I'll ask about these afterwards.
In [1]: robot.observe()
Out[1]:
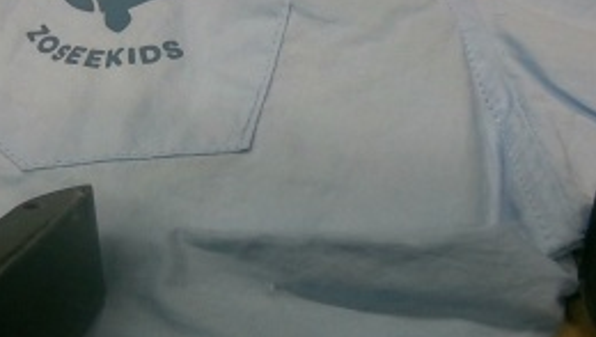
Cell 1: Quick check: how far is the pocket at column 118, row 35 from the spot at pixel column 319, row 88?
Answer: 7.2 centimetres.
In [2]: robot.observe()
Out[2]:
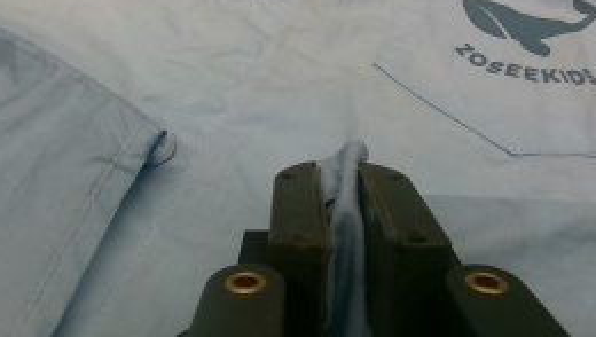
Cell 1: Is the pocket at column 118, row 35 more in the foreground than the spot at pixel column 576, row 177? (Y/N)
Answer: N.
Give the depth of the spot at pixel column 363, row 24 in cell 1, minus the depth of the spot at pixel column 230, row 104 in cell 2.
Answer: 2.8 centimetres.
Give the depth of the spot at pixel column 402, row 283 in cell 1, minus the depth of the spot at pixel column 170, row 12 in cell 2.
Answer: -5.8 centimetres.
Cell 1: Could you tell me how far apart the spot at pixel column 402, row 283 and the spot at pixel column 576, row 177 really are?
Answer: 4.7 centimetres.
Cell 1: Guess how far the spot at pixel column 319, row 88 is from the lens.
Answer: 14.5 centimetres.
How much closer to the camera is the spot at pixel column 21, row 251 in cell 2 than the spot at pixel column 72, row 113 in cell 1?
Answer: 3.2 centimetres.
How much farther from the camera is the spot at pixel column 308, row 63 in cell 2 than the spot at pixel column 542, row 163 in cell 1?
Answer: 3.2 centimetres.
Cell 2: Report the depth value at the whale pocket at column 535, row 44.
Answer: 15.5 centimetres.
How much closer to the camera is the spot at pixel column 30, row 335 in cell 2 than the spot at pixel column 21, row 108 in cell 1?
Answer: 4.5 centimetres.
